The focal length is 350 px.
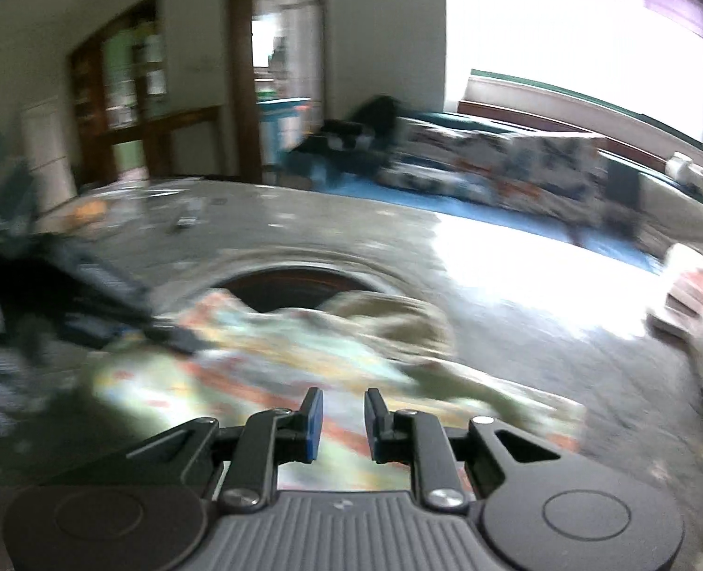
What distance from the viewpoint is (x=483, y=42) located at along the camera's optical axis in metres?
2.053

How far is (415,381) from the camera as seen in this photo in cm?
23.0

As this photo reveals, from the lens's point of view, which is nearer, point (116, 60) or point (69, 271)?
point (69, 271)

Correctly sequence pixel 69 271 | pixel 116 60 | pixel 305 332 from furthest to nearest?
1. pixel 116 60
2. pixel 305 332
3. pixel 69 271

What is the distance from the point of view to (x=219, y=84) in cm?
231.5

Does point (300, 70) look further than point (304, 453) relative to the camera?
Yes

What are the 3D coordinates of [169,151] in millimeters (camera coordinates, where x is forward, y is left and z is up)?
(2816, 1697, 1308)

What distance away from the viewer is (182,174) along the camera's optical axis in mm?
2901

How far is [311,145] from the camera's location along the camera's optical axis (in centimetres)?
149.5

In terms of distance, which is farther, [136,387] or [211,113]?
[211,113]

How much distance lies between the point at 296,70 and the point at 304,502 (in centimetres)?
477.0

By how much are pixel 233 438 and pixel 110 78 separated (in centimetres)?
528.3

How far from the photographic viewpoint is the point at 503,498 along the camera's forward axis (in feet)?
0.165

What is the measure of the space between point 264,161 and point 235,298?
2.877 m

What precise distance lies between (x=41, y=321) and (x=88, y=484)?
0.172 m

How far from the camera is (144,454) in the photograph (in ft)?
0.211

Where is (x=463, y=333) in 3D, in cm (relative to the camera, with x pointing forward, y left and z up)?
(29.0, -9.7, -4.1)

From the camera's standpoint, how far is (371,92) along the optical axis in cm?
193.6

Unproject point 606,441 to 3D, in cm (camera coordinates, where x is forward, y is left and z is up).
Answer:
(18.6, -18.9, -10.9)

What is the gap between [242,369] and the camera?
0.232 m

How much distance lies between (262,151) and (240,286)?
2738 mm

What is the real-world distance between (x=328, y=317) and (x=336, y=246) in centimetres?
17.0

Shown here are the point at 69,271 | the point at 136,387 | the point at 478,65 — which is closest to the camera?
the point at 69,271
